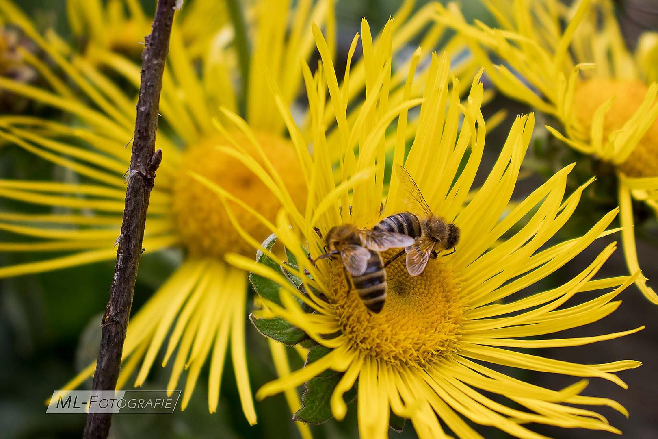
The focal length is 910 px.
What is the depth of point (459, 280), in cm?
13.5
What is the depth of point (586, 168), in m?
0.15
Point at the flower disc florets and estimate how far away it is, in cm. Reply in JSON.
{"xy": [402, 313], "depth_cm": 13.0}
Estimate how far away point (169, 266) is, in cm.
16.0
